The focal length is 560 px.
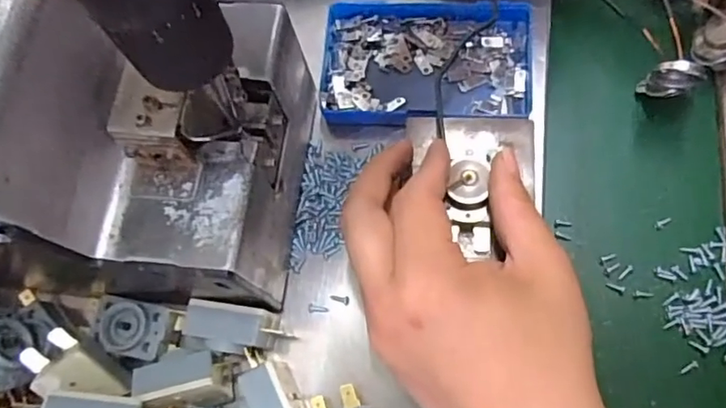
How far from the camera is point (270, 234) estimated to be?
25.7cm

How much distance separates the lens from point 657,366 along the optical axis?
0.899ft

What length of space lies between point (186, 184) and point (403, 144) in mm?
96

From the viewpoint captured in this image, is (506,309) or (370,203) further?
(370,203)

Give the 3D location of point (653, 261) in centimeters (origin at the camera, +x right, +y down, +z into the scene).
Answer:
(15.7, 3.0, 29.2)

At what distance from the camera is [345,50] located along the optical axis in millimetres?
326

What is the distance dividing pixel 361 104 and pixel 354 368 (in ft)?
0.463

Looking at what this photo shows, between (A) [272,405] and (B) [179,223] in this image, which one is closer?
(B) [179,223]

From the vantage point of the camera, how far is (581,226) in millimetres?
303

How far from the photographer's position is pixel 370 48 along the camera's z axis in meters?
0.326

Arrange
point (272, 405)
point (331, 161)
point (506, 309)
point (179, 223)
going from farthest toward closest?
point (331, 161)
point (272, 405)
point (179, 223)
point (506, 309)

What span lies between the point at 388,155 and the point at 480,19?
0.121 meters

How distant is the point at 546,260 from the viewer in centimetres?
22.8

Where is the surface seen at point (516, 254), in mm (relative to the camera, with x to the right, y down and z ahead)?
(64, 21, 229)

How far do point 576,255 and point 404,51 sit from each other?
0.491 ft

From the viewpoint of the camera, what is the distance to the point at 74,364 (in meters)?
0.256

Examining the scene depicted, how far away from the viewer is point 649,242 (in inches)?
11.61

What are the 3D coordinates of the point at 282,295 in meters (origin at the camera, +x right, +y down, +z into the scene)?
(-0.040, 0.046, 0.286)

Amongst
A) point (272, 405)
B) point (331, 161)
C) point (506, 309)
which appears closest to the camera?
point (506, 309)

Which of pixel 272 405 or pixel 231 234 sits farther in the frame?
pixel 272 405

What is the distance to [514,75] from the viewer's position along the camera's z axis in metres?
0.309

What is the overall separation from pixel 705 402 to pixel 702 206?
105 mm

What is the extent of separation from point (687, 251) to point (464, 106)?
0.144 m
